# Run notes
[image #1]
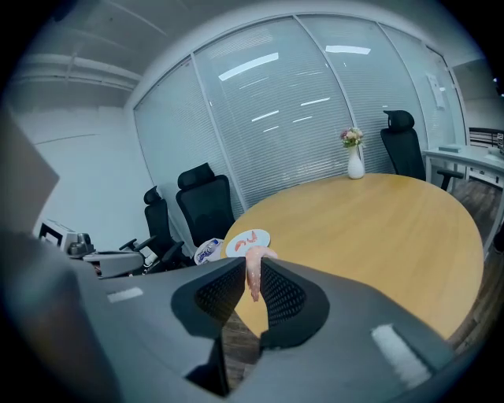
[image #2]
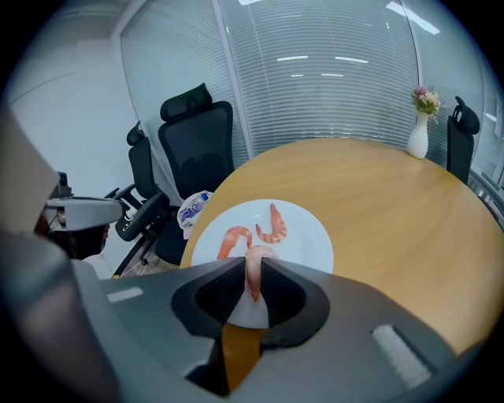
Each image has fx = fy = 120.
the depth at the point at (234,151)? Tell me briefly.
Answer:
It's roughly 769 mm from the lens.
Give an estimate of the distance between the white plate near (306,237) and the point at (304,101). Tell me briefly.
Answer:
~664 mm
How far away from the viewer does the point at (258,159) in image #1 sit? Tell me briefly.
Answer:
Depth: 907 mm.
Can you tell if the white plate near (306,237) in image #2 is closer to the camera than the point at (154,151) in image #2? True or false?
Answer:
True
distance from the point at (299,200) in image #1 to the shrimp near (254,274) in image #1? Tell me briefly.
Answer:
Roughly 538 mm.
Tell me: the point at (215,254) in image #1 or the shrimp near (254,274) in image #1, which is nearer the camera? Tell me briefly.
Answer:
Pretty sure it's the shrimp near (254,274) in image #1.
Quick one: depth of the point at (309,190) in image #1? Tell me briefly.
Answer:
Roughly 687 mm.
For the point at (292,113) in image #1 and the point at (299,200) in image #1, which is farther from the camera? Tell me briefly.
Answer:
Probably the point at (292,113) in image #1.
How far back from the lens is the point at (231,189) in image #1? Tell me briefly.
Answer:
Looks like 1040 mm.
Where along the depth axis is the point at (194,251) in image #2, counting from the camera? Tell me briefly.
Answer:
About 131 mm.
